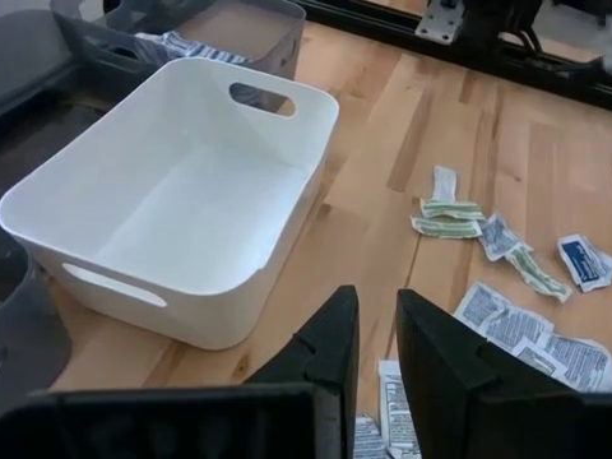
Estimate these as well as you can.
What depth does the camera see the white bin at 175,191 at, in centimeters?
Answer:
About 38.0 centimeters from the camera.
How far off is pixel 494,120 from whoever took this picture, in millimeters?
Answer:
Pixel 494,120 sits about 536 millimeters away.
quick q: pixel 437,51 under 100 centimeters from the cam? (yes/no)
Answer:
Yes
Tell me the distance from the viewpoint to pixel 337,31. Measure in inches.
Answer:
The camera is 25.6 inches from pixel 337,31.
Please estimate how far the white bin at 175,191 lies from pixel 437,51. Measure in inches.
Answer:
Best guess: 16.7 inches.
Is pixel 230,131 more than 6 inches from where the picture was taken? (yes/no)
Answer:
Yes
